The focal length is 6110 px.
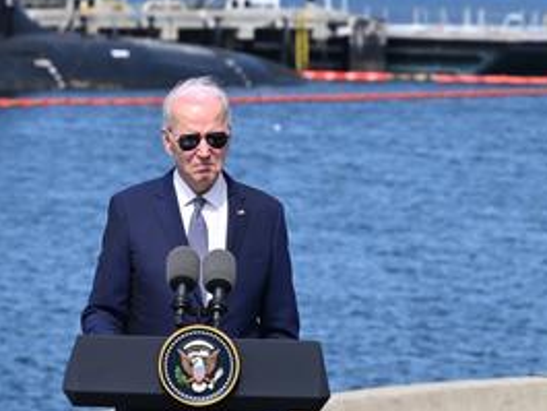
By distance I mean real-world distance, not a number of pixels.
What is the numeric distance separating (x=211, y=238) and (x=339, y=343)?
51.0 meters

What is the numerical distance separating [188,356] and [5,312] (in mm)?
58943

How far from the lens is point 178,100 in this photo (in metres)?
16.8

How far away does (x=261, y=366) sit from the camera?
16.1 meters

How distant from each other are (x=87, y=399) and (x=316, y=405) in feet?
2.05

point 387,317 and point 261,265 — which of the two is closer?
point 261,265

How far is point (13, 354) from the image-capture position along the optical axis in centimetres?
6531

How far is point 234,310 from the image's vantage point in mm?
17379

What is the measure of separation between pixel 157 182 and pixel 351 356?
4904 cm

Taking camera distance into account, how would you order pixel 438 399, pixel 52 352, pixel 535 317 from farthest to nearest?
pixel 535 317 > pixel 52 352 > pixel 438 399

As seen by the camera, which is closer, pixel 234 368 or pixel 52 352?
pixel 234 368

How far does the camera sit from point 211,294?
52.7 ft

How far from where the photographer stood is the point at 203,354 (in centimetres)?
1589

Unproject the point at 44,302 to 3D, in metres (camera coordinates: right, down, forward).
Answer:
(-2.92, 1.24, 77.74)

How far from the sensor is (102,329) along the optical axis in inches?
677

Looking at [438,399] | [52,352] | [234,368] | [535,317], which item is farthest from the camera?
[535,317]

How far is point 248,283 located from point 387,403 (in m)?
12.4

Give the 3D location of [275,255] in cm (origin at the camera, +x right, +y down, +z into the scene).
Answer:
(1, 14, 1750)

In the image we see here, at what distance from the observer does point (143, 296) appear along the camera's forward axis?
17423mm

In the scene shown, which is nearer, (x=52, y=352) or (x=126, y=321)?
(x=126, y=321)

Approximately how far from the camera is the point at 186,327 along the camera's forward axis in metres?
15.9

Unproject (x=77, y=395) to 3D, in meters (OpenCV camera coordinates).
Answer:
(-0.52, 0.50, 16.10)

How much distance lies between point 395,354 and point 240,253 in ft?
165
